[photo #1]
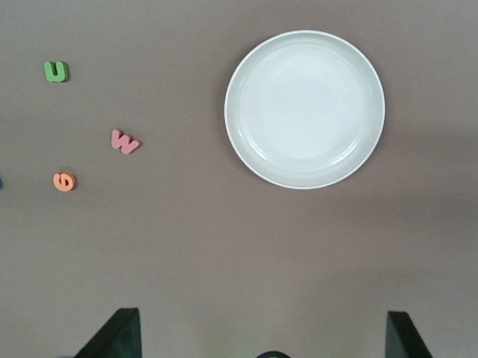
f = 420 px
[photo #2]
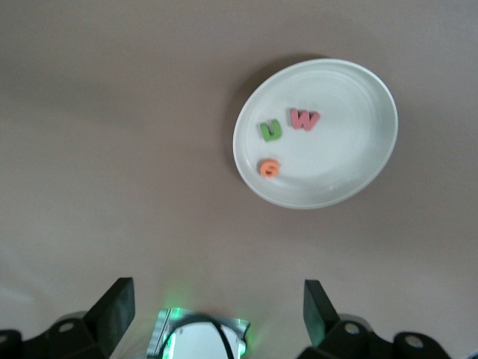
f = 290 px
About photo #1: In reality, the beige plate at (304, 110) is 198 millimeters wide.
